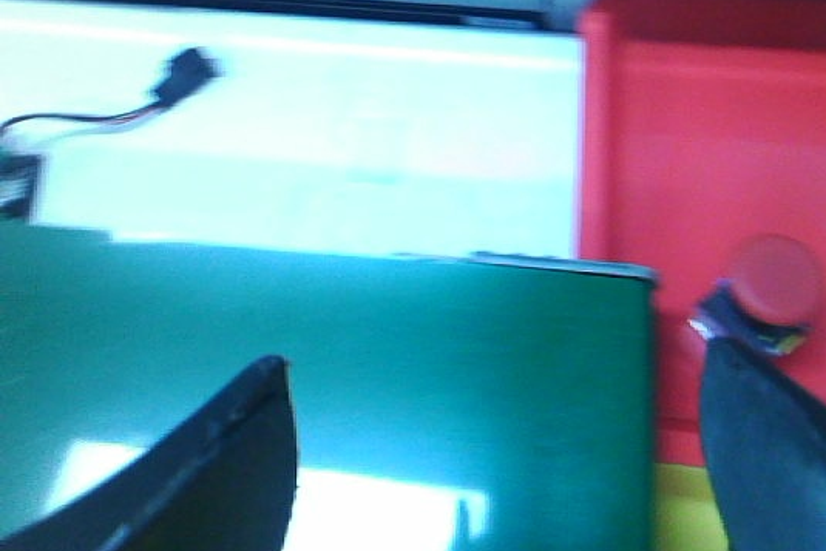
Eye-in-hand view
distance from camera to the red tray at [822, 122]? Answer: approximately 0.410 metres
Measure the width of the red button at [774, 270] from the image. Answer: approximately 0.035 metres
